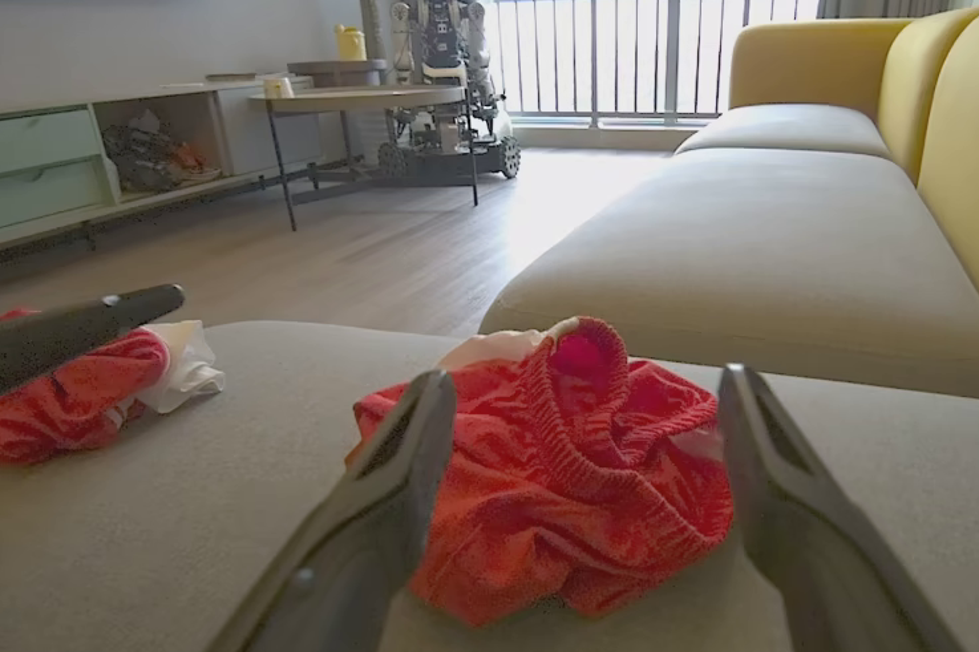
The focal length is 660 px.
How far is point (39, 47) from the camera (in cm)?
219.3
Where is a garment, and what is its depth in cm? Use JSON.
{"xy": [574, 478], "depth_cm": 25.7}
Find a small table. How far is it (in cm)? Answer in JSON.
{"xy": [361, 101], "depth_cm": 237.8}
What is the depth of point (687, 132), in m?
3.848
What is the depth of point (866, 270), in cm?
76.0
